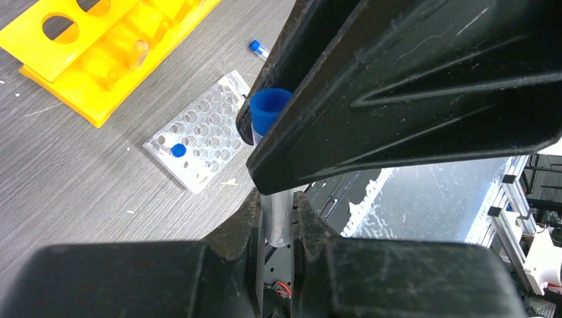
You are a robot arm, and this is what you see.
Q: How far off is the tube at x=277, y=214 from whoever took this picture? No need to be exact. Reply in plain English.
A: Looks like 4 inches.
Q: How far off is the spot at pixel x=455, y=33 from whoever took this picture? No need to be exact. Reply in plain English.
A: Looks like 2 inches.
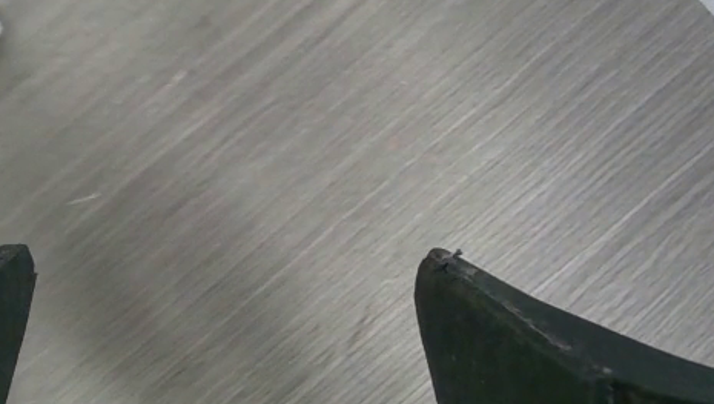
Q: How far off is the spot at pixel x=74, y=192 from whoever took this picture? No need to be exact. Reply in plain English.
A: Looks like 9 inches.
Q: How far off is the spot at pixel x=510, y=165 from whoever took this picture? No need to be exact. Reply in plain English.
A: Looks like 11 inches.
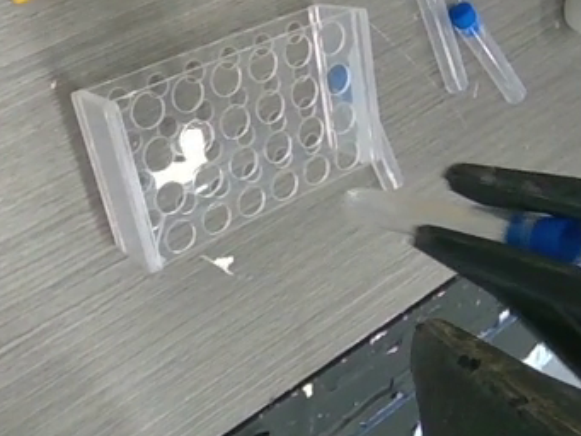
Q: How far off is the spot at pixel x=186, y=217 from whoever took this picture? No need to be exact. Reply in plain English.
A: Looks like 12 inches.
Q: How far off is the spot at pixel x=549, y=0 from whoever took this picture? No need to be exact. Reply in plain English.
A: Looks like 19 inches.
